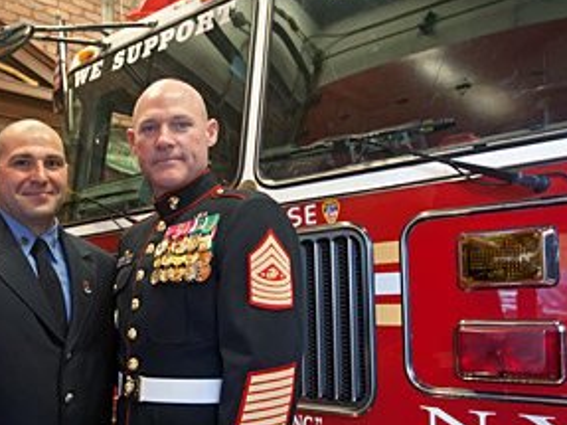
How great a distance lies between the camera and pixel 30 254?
1806 millimetres

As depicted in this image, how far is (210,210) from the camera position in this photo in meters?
1.70

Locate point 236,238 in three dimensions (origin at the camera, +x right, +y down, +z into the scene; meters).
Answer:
(-0.11, 0.06, 1.60)

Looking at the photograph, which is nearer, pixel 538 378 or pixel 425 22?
pixel 538 378

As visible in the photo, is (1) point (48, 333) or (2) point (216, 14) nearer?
(1) point (48, 333)

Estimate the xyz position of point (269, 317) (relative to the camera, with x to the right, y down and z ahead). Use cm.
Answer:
(-4, 23, 154)

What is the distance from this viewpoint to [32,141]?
69.6 inches

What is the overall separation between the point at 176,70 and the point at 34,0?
381 cm

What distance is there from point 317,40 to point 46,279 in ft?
3.97

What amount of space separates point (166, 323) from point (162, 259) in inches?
6.3

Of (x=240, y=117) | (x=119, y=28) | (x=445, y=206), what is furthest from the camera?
(x=119, y=28)

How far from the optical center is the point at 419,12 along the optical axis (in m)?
2.26

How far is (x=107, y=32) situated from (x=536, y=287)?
221 cm

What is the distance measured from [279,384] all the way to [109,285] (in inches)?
24.3

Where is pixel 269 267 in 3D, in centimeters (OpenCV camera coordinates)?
(-4, 13, 159)

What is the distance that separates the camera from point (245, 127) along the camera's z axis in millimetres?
2432

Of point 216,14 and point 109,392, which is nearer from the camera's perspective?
point 109,392

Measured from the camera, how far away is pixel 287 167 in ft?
7.55

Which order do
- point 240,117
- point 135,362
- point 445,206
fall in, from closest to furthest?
point 135,362
point 445,206
point 240,117

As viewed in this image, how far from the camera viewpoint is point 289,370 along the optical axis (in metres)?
1.55

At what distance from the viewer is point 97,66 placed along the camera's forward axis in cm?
316

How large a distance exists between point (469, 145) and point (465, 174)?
8 cm

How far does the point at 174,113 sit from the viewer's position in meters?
1.74
